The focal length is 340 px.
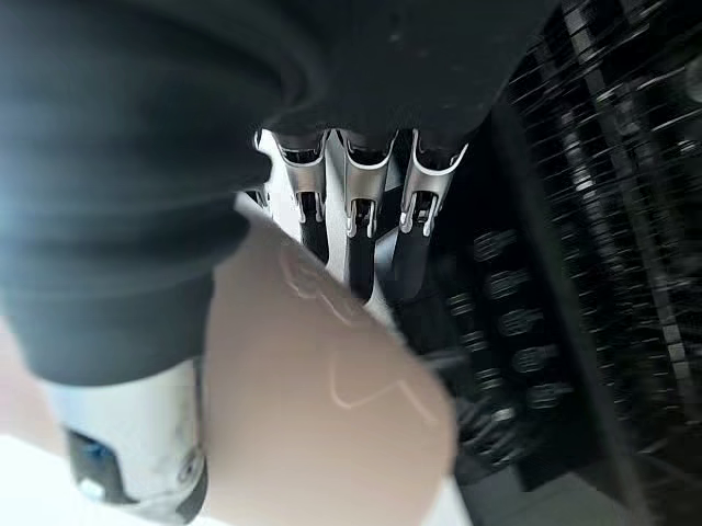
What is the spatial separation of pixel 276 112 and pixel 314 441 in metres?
0.073

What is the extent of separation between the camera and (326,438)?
0.085 metres

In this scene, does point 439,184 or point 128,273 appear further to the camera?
point 439,184

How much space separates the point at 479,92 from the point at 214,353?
8.4cm

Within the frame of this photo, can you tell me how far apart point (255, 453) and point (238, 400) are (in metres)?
0.013

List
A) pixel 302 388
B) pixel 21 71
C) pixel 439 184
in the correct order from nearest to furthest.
pixel 21 71 → pixel 302 388 → pixel 439 184

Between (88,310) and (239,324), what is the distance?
38 millimetres

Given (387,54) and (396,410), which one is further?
(396,410)

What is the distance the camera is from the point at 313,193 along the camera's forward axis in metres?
0.142

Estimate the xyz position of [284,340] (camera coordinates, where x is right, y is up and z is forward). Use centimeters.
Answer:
(-1.3, -1.5, 8.8)

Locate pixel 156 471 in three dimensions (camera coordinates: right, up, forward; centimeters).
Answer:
(-3.5, -3.8, 6.8)

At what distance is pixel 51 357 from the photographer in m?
0.054

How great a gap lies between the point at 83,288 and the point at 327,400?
5.9 cm

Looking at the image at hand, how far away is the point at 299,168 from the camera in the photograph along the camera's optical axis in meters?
0.131

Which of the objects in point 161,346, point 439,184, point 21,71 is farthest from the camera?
point 439,184

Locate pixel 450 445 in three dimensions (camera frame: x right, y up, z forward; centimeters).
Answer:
(3.2, -4.6, 9.5)

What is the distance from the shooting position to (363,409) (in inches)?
3.52

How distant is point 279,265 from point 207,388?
3.5 centimetres

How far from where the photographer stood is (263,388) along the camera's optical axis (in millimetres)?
84

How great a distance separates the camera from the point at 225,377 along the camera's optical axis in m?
0.083

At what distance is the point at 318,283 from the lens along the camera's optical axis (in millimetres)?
97

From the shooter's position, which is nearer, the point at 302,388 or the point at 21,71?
the point at 21,71

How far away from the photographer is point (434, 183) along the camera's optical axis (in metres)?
0.117
